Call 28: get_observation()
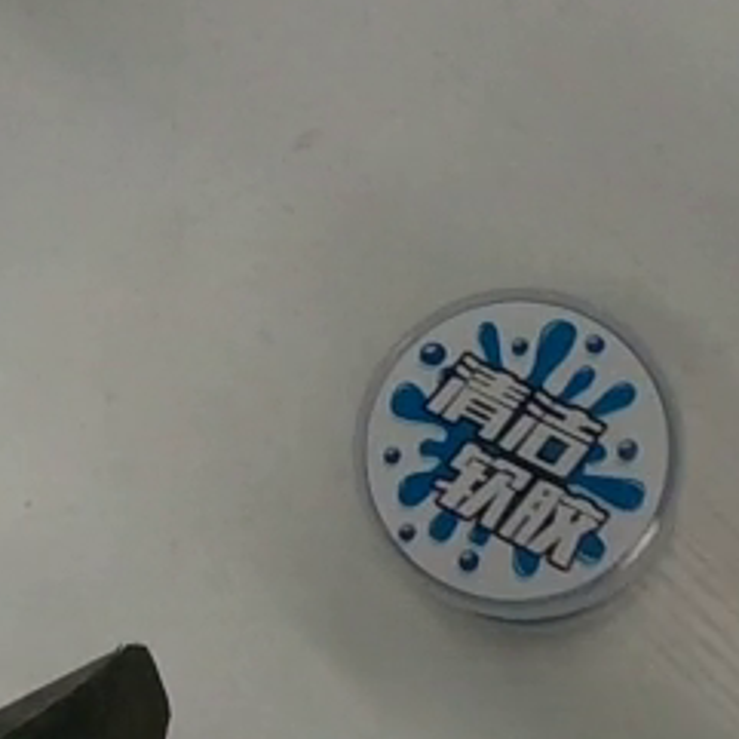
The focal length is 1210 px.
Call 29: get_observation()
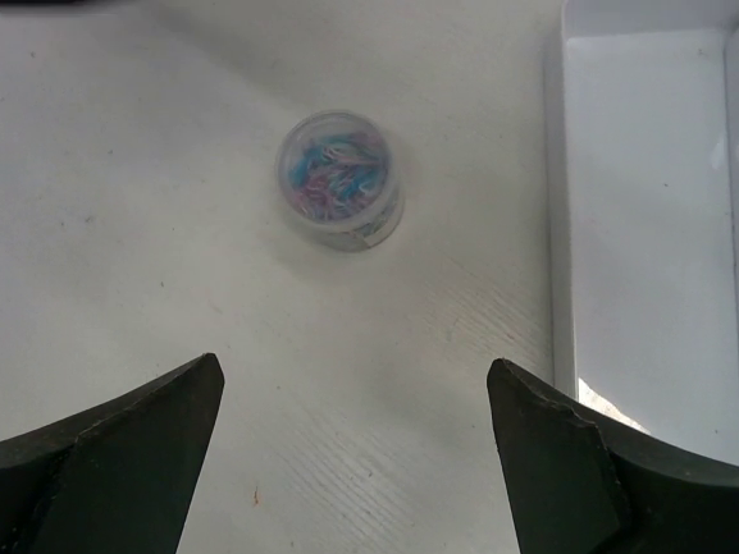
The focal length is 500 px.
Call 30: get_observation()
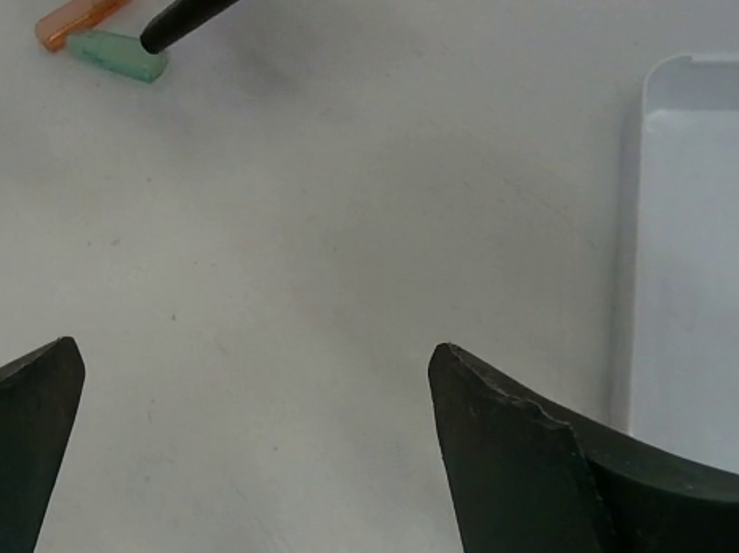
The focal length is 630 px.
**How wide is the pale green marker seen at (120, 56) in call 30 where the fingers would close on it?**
28 mm wide.

